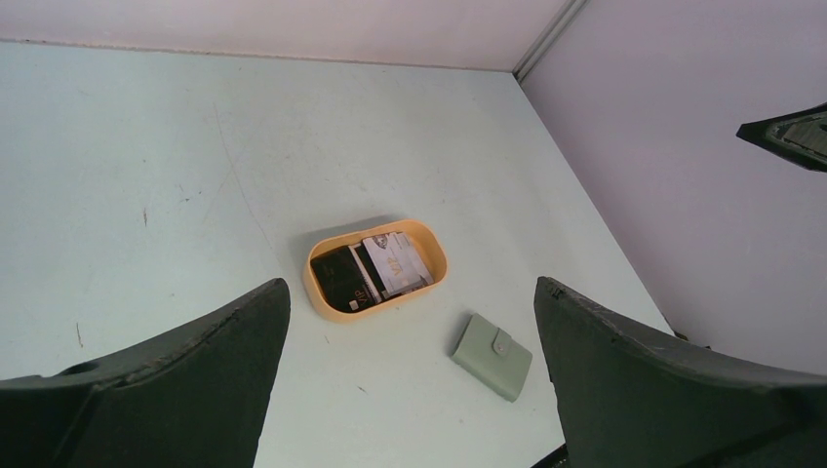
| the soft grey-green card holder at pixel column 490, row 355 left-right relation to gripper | right |
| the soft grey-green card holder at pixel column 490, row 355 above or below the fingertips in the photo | below |
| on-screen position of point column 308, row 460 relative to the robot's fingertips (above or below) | below |
